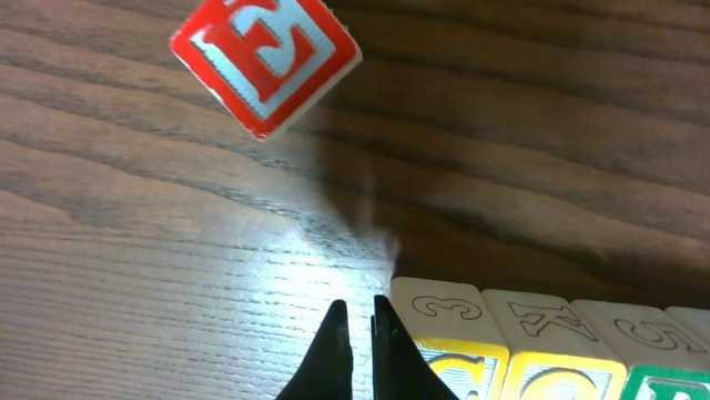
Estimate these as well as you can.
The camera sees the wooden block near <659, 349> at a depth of 98 mm.
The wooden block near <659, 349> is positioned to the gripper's right.
